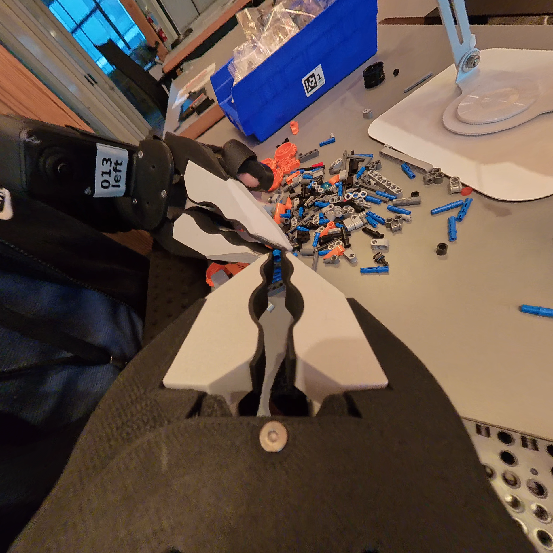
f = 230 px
Depth to the point at (354, 202), please. Use millimetres.
258 mm
Where along the depth axis is the point at (14, 251), counting from the camera in millimetres?
212 mm
Need depth of the point at (483, 158) from the camera. Use millimetres.
215 mm
Give me the depth of the point at (362, 171). Use millimetres.
276 mm
Distance of the point at (72, 411) relative to the point at (354, 202) in millimetres?
345 mm
closest to cam between the point at (72, 411) and the point at (142, 129)?
The point at (72, 411)
